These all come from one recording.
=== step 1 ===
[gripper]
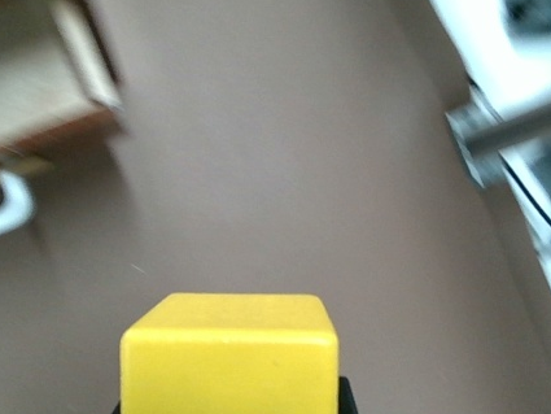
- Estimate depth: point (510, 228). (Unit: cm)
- ~56.5 centimeters
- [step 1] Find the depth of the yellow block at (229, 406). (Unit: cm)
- ~11.7 centimeters
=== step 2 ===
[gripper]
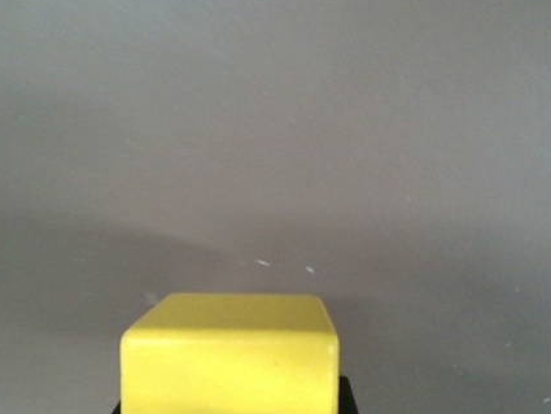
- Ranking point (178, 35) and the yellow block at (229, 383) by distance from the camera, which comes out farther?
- point (178, 35)
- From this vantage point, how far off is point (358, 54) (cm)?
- ~20.8 centimeters
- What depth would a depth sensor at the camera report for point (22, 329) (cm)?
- ~23.3 centimeters
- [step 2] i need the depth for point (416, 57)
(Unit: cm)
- ~20.8 centimeters
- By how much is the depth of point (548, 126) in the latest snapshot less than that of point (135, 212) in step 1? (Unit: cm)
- 28.5 centimeters
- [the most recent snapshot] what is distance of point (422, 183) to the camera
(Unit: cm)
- ~21.7 centimeters
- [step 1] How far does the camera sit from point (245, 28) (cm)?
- ~53.3 centimeters
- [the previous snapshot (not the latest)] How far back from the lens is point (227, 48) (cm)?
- ~52.8 centimeters
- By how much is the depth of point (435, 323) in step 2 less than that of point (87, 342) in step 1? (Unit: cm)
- 24.9 centimeters
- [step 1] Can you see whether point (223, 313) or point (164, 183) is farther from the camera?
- point (164, 183)
